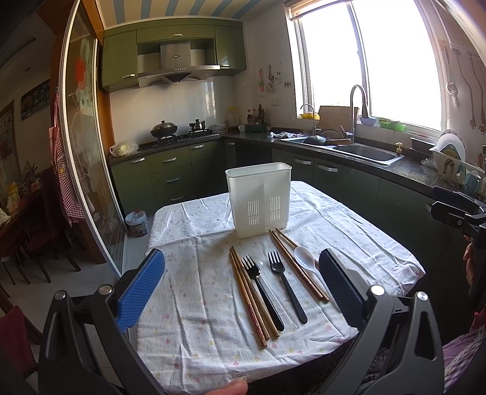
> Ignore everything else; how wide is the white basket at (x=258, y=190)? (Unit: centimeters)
Something like 14 centimeters.
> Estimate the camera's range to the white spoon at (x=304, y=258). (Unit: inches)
That's 14 inches.
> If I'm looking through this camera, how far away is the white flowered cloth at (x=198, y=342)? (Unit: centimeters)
It's roughly 21 centimeters from the lens.
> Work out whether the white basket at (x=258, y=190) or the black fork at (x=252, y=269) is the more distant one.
Probably the white basket.
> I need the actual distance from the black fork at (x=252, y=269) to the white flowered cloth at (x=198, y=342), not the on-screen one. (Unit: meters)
Close to 0.17 meters.
